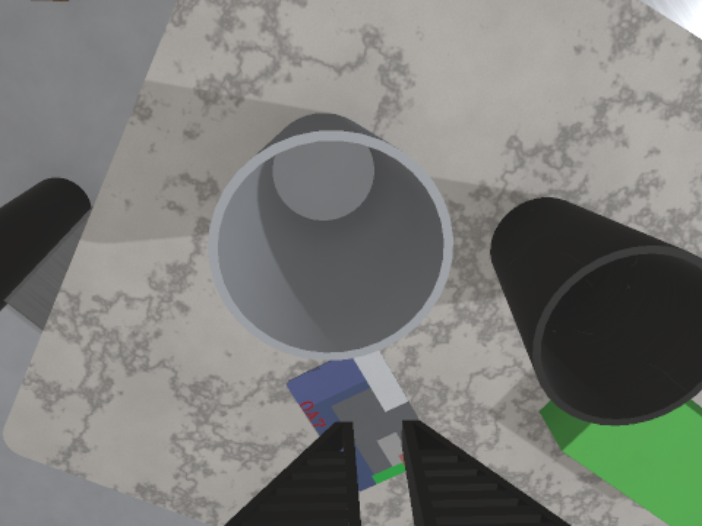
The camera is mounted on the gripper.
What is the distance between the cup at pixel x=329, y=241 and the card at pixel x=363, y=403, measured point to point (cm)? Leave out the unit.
11.0
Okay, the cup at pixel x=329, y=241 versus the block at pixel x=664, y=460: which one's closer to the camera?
cup
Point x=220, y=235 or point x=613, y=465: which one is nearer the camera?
point x=220, y=235
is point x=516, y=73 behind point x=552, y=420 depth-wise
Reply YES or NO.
NO
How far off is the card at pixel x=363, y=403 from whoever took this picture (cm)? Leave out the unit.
35.7
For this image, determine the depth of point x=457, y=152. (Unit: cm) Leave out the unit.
30.9
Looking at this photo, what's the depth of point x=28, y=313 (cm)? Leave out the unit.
32.6
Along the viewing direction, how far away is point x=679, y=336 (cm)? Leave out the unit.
26.1
